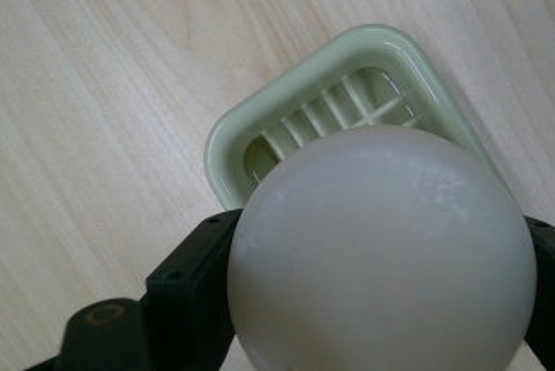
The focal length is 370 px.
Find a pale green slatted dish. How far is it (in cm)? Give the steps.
Pixel: (229, 154)
Endpoints: (215, 127), (454, 98)
Span in the image = sqrt((454 - 215)^2 + (127 - 98)^2) = 241 px
Physical span ≈ 8.0 cm
Depth = focal length * physical span / span in the image = 370 * 8.0 / 241 = 12.3 cm
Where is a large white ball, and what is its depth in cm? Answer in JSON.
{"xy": [381, 274], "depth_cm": 7.2}
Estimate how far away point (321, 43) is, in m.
0.149
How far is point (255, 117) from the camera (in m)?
0.129
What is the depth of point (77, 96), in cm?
16.1
